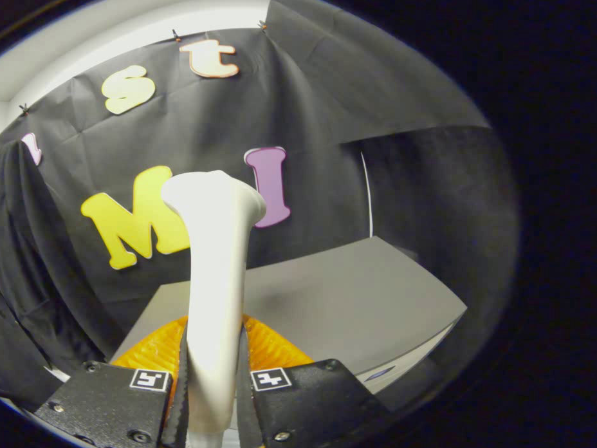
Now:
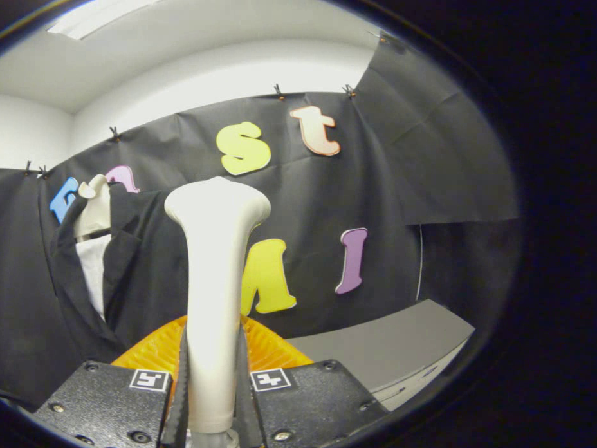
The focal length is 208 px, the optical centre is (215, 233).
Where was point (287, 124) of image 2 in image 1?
[178, 59]
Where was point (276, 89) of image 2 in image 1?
[174, 34]
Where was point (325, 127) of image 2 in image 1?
[222, 54]
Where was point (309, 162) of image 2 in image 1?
[198, 86]
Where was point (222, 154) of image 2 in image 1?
[106, 98]
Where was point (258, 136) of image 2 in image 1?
[144, 74]
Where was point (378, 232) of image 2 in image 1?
[303, 154]
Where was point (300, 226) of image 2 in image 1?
[188, 151]
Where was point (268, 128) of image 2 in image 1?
[155, 66]
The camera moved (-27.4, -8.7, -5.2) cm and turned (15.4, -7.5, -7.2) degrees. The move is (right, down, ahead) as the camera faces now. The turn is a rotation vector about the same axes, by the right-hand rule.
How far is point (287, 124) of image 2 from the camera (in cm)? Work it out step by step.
Same point in image 1: (178, 59)
Lens distortion: too large to triangulate
Depth ≈ 69.1 cm
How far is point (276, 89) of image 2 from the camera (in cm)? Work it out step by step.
Same point in image 1: (174, 34)
Lens distortion: too large to triangulate
Depth ≈ 66.3 cm
